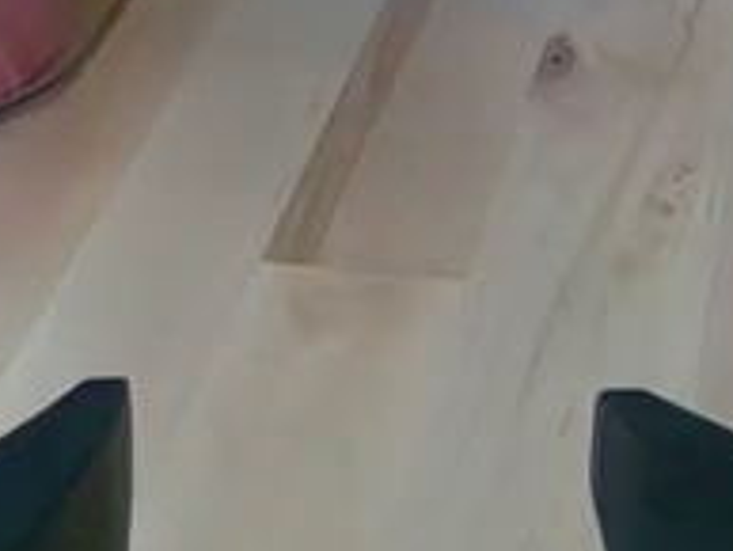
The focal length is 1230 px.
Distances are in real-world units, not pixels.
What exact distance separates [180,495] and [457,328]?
0.059 m

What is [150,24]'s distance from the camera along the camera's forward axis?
327 millimetres

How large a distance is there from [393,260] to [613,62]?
71mm

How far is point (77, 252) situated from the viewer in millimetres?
269

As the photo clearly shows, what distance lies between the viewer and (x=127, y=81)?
310mm

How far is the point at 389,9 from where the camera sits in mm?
307

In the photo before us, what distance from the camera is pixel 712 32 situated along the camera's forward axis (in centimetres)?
27.4

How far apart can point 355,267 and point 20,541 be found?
176mm

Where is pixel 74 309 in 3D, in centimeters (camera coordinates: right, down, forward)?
(-6.3, 0.7, 25.8)

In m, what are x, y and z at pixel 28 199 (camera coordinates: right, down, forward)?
(-0.081, -0.018, 0.287)

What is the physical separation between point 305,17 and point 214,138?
0.048 meters

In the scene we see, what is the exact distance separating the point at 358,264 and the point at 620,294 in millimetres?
52

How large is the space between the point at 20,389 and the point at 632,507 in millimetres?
172

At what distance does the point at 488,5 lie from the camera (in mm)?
299

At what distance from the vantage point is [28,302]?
0.261 m

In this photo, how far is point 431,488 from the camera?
0.689 feet

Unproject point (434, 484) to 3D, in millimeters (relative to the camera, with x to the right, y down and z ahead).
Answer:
(11, 35, 210)

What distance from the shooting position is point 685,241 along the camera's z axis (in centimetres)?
23.5
